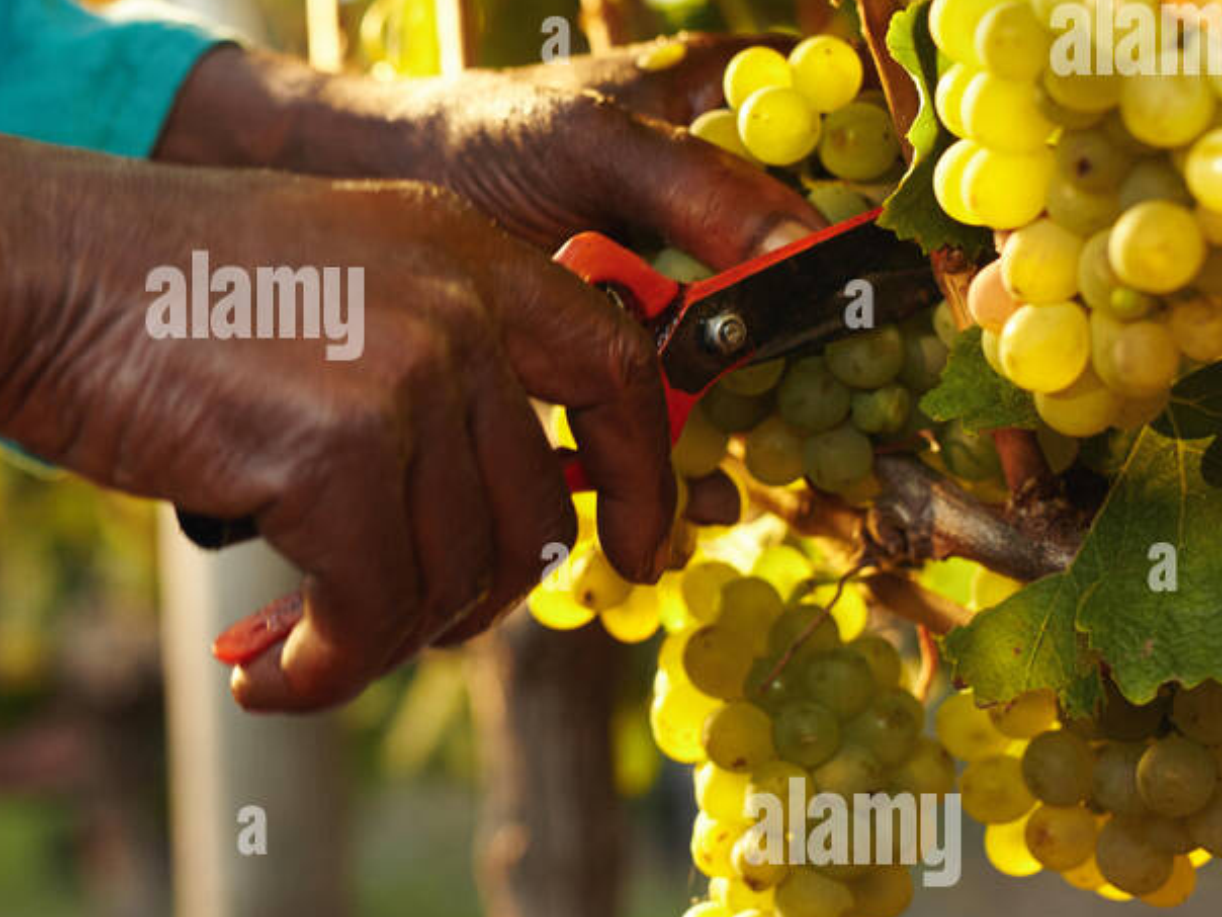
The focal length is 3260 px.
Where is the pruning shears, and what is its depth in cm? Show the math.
Position in the image: (686, 343)
Opposite edges: (213, 642), (909, 241)
Size in pixels = sqrt((909 - 213)^2 + (642 - 241)^2) = 803 px
Actual size: about 18.1 cm
Distance from the camera = focal length * actual size / size in pixels = 3260 * 18.1 / 803 = 73.5 cm
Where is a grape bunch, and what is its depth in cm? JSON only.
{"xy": [788, 749], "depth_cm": 74.4}
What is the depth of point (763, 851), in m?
0.74
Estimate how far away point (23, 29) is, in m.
0.99
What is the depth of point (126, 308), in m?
0.69
